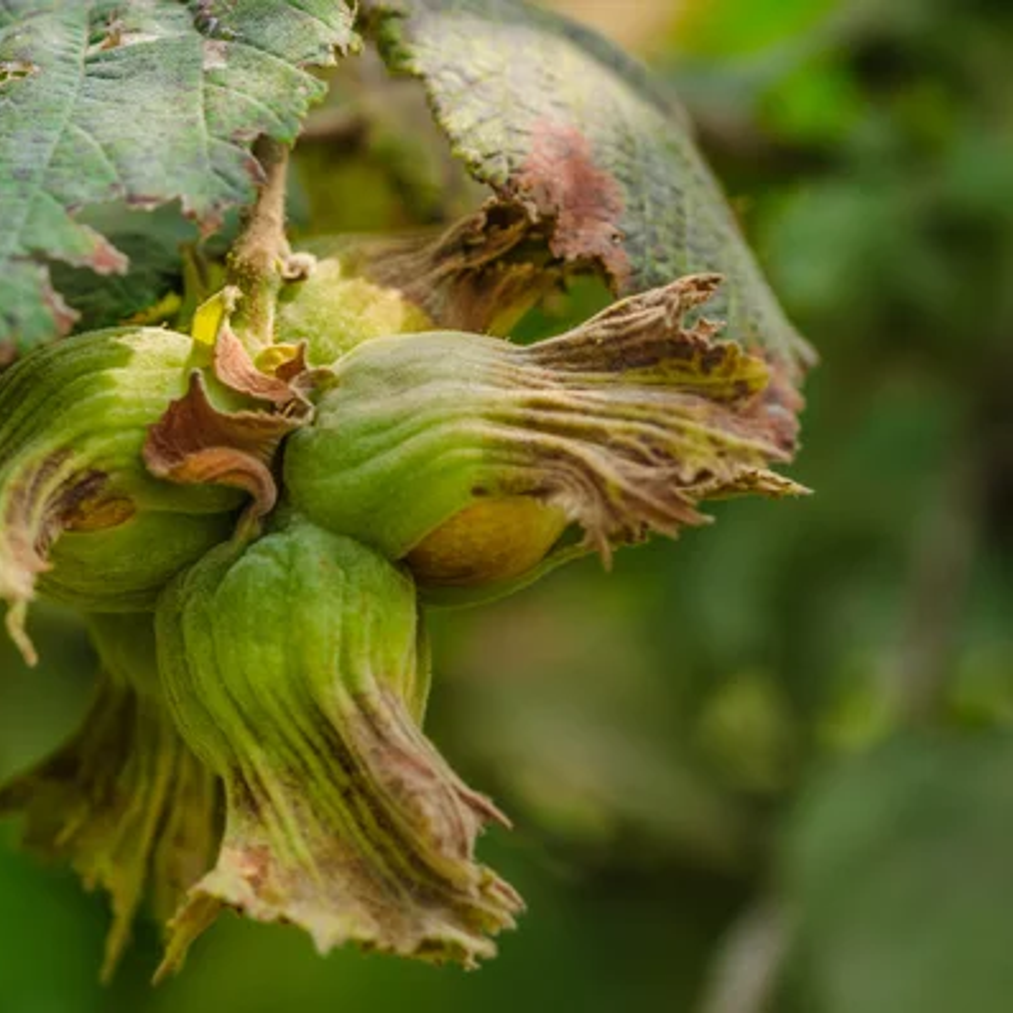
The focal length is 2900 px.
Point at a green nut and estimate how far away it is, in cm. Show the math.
Pixel: (539, 442)
Edges: (289, 483), (784, 406)
Span in the image = √((784 - 289)² + (483 - 406)²) = 501 px
Actual span ≈ 3.5 cm
Depth = focal length × actual span / span in the image = 2900 × 3.5 / 501 = 20.3 cm
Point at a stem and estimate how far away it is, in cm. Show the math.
Pixel: (261, 251)
Edges: (248, 350), (276, 141)
Span in the image = √((276 - 248)² + (350 - 141)²) = 211 px
Actual span ≈ 1.6 cm
Depth = focal length × actual span / span in the image = 2900 × 1.6 / 211 = 22.0 cm
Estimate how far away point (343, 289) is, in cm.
22.2
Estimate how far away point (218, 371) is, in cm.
20.3
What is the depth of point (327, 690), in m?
0.200
